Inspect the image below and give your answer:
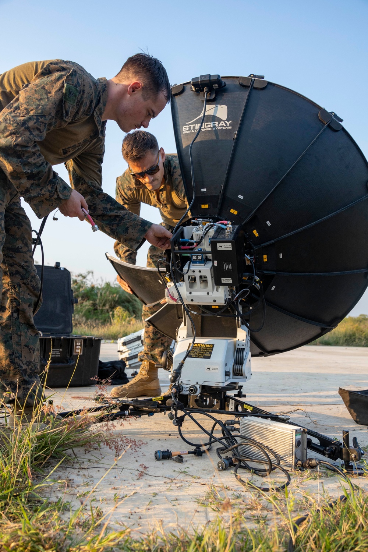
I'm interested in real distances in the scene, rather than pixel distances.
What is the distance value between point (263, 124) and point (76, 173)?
1.45 m

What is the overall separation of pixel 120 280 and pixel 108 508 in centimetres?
246

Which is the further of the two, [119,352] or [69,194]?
[119,352]

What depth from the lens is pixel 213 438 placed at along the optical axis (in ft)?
7.97

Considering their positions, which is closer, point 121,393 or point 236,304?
point 236,304

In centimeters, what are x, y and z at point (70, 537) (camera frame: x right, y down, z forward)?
(-38, 86, 141)

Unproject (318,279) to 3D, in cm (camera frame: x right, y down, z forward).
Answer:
(99, 2, 313)

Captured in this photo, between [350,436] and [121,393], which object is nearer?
[350,436]

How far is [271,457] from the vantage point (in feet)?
7.67

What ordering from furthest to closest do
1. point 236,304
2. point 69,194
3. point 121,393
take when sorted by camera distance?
point 121,393, point 236,304, point 69,194

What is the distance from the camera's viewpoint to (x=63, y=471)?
212 centimetres

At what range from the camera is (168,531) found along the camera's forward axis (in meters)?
1.53

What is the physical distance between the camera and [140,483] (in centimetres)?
204

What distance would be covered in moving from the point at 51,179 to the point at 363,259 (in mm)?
2266

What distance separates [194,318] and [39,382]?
1.19 metres

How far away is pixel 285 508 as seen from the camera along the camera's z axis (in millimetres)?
1728

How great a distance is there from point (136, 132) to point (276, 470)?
3.22 metres

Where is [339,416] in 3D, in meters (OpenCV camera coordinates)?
(1.34, 1.21, 3.66)

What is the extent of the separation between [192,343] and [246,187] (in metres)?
1.18

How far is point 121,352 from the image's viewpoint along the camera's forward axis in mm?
6344

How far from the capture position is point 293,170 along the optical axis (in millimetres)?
3016

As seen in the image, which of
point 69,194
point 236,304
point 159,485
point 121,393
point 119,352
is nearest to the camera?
point 159,485

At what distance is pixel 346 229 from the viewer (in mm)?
3047
